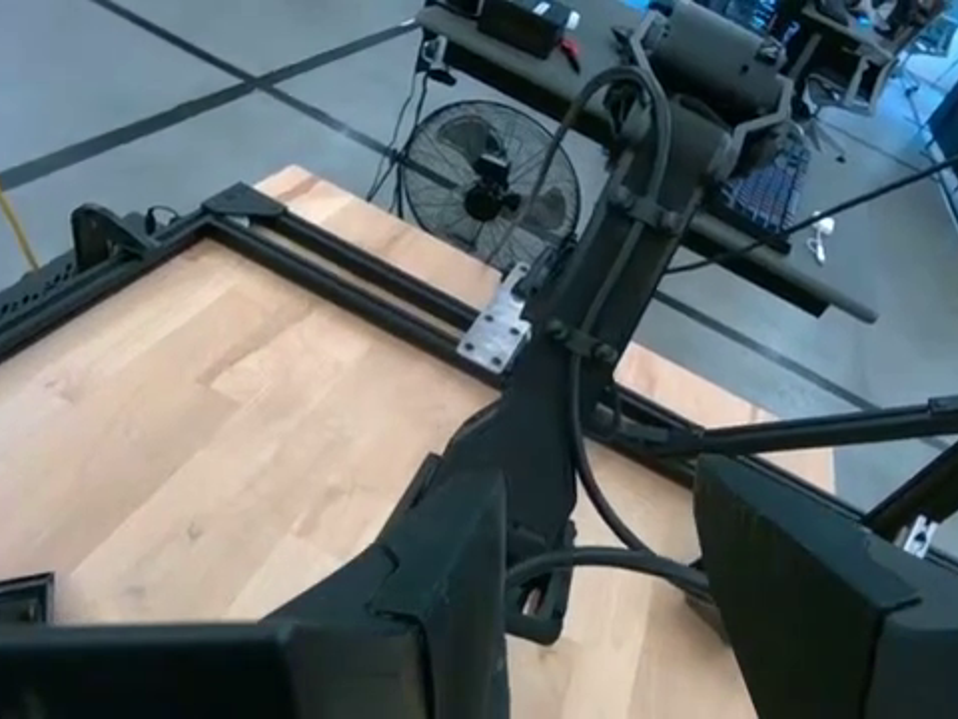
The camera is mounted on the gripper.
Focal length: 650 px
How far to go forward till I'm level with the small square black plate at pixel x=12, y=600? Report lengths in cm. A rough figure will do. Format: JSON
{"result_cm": 21}
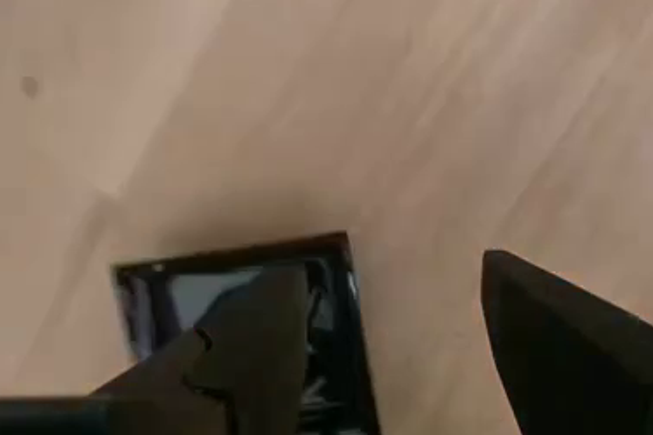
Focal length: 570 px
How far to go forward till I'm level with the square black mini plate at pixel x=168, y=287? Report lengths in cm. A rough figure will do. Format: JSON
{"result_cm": 3}
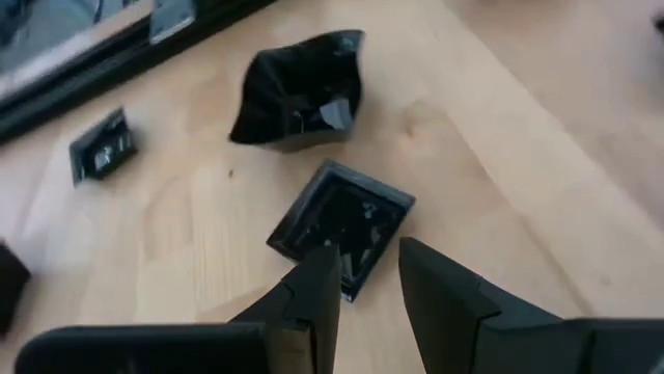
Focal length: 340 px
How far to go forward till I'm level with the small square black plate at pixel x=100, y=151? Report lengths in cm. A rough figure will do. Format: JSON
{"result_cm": 20}
